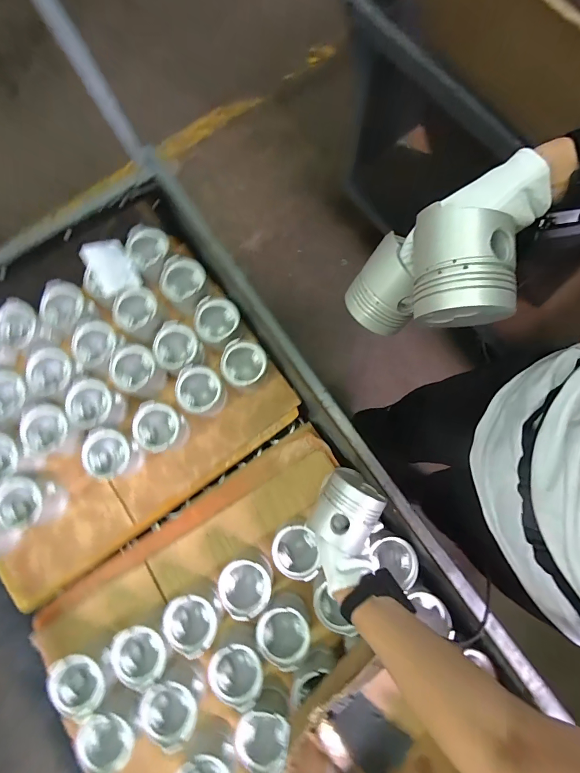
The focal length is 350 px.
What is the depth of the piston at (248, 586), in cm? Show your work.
Opposite edges: (244, 558), (244, 622)
Real size ≈ 11.0 cm
Apparent size = 622 - 558 = 64 px
Depth = focal length · real size / apparent size = 350 · 11.0 / 64 = 60.2 cm
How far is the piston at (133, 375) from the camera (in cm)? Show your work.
Opposite edges: (119, 348), (151, 397)
Real size ≈ 11.5 cm
Apparent size = √((151 - 119)² + (397 - 348)²) = 59 px
Depth = focal length · real size / apparent size = 350 · 11.5 / 59 = 68.2 cm
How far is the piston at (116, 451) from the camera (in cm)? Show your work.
Opposite edges: (80, 454), (143, 454)
Real size ≈ 11.8 cm
Apparent size = 143 - 80 = 63 px
Depth = focal length · real size / apparent size = 350 · 11.8 / 63 = 65.6 cm
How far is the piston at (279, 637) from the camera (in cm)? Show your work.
Opposite edges: (284, 592), (284, 672)
Real size ≈ 13.5 cm
Apparent size = 672 - 592 = 80 px
Depth = focal length · real size / apparent size = 350 · 13.5 / 80 = 59.1 cm
